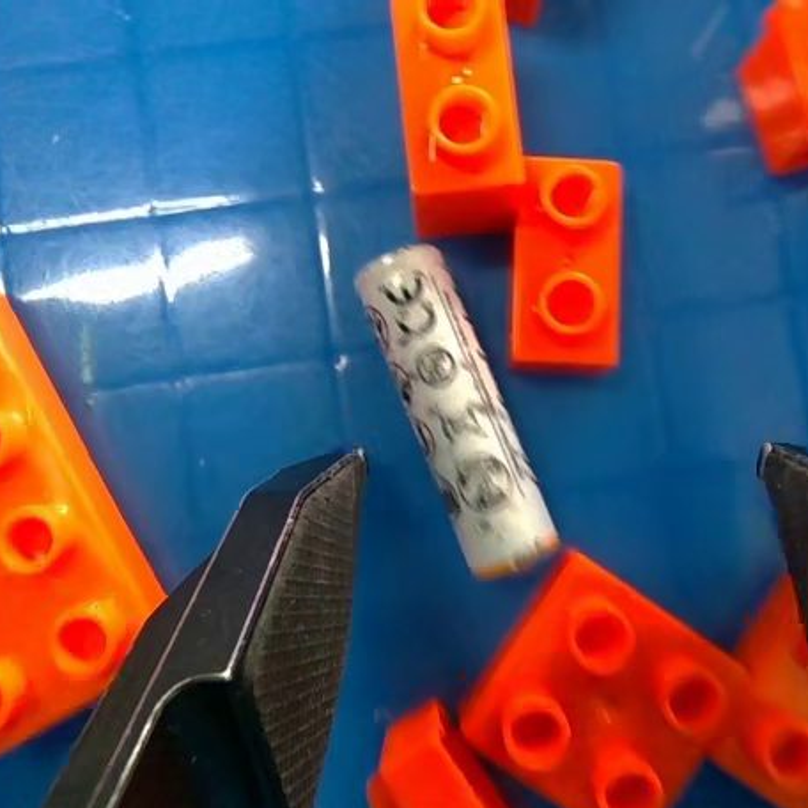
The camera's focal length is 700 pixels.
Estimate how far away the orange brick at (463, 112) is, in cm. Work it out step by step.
Actual size ≈ 1.6 cm
Endpoints: (403, 120), (516, 106)
Apparent size = √((516 - 403)² + (120 - 106)²) = 114 px
Distance from the camera = focal length × actual size / apparent size = 700 × 1.6 / 114 = 9.8 cm
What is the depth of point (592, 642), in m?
0.10
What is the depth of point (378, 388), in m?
0.11
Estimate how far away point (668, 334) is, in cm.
11.3
